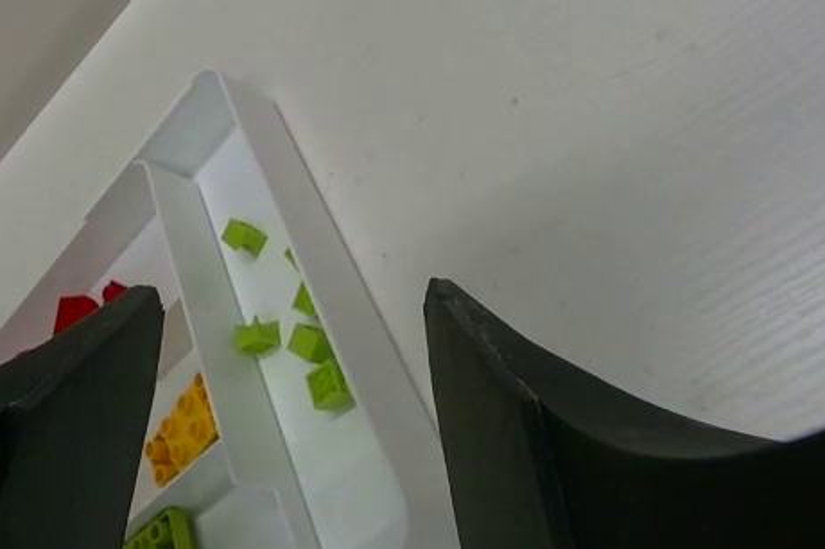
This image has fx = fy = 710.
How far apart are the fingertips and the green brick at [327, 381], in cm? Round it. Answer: 16 centimetres
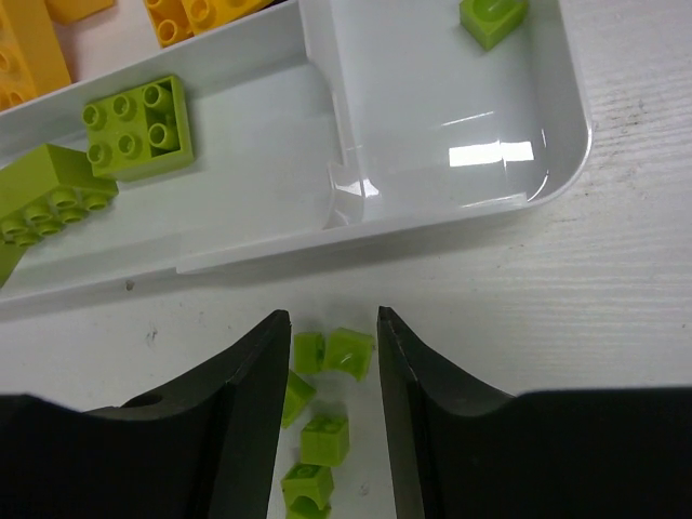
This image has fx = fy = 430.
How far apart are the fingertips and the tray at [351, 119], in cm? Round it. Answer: 8 centimetres
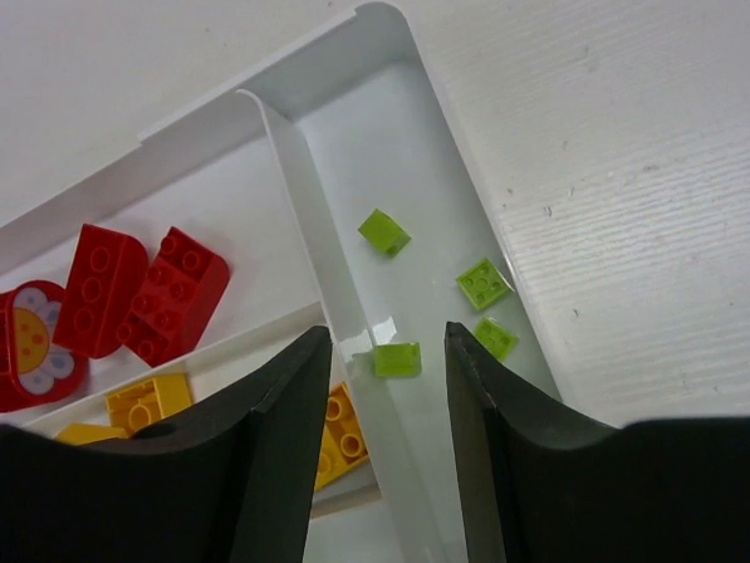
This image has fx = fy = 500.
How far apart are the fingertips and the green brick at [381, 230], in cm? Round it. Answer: 7 centimetres
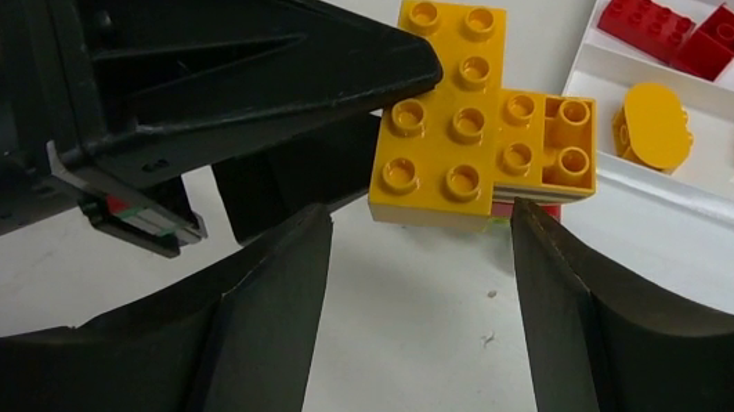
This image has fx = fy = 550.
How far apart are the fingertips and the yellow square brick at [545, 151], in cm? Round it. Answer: 4 centimetres
